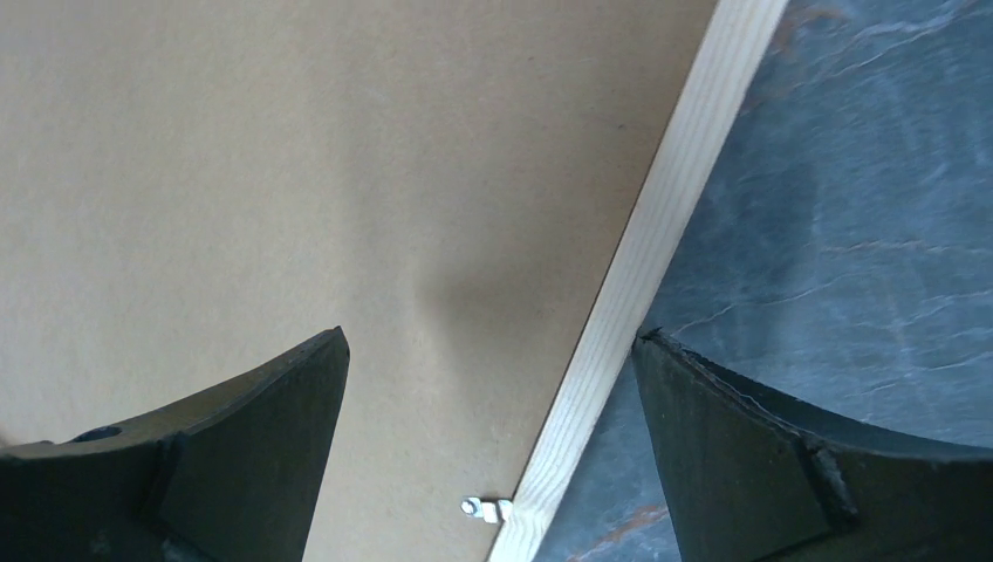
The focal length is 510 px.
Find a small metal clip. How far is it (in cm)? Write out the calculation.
Pixel: (491, 509)
Edge pixels: (461, 508), (510, 512)
Size in the image = √((510 - 461)² + (512 - 508)²) = 49 px
Actual size ≈ 2.0 cm
Distance from the camera = focal length · actual size / size in the image = 510 · 2.0 / 49 = 20.8 cm
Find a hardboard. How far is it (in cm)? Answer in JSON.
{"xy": [294, 169], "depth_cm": 19.3}
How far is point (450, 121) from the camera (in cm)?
17.0
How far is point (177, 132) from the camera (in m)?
0.207
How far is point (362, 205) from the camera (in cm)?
18.7
